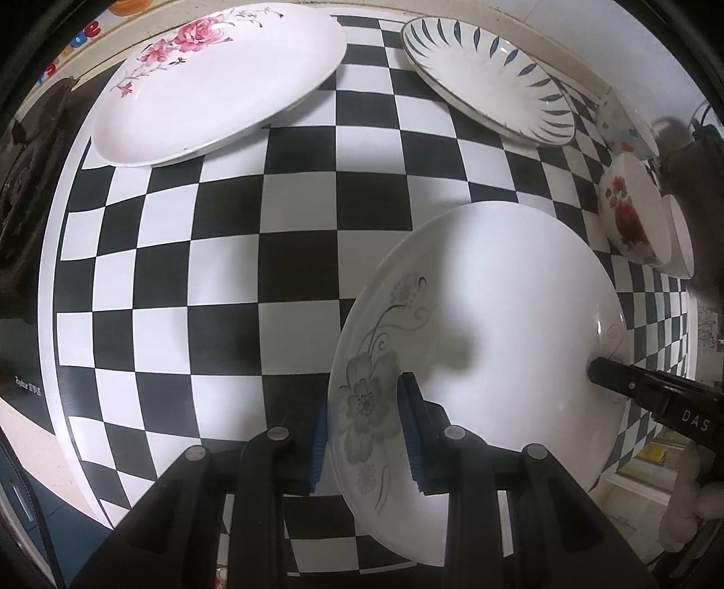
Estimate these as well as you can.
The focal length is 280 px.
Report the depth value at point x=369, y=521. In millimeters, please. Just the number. 97
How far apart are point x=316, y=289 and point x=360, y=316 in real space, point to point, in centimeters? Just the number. 4.8
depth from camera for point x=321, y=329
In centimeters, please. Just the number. 15.1
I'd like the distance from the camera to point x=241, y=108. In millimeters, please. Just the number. 149
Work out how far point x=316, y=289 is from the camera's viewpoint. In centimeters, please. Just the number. 15.2
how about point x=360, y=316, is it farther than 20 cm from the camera No
